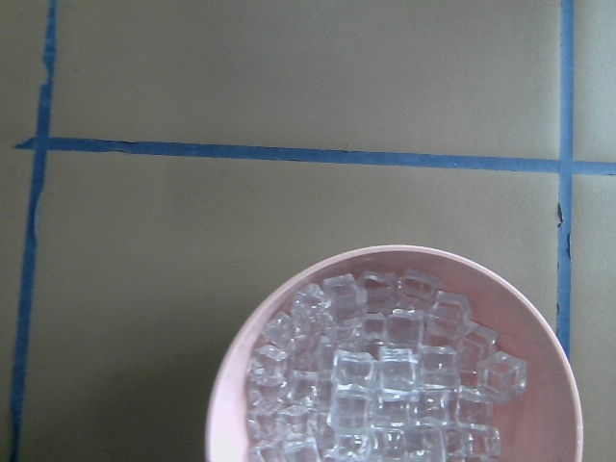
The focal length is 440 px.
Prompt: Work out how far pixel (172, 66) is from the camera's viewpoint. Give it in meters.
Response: 0.345 m

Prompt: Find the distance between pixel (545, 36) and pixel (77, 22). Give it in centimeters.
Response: 36.9 cm

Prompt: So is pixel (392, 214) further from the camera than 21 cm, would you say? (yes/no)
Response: yes

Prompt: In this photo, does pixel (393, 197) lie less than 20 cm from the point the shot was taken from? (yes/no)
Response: no

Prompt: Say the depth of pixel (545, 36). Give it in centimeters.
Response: 35.6 cm

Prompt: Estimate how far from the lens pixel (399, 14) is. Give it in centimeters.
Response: 35.3 cm

